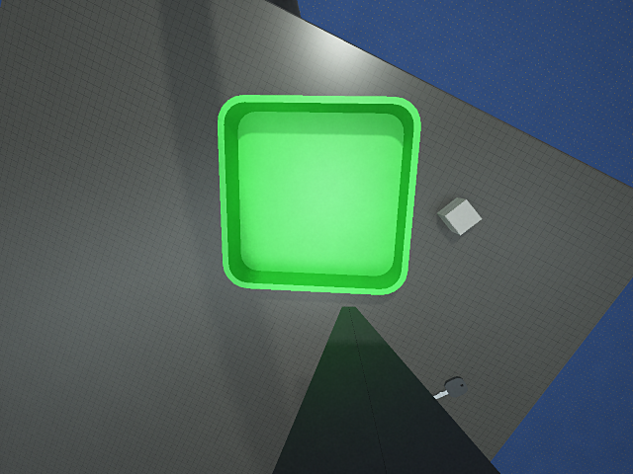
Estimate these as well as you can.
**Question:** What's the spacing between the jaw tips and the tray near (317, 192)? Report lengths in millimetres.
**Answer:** Around 258 mm, I'd say.

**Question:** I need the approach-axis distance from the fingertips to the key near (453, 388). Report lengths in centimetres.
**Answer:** 23.9 cm forward.

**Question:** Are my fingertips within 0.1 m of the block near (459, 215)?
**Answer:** no

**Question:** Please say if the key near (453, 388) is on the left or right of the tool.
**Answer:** Should be right.

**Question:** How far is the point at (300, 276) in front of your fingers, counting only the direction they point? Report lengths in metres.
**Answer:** 0.242 m along the approach axis.

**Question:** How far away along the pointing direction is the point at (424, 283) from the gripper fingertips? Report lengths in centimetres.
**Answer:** Something like 25.0 cm.

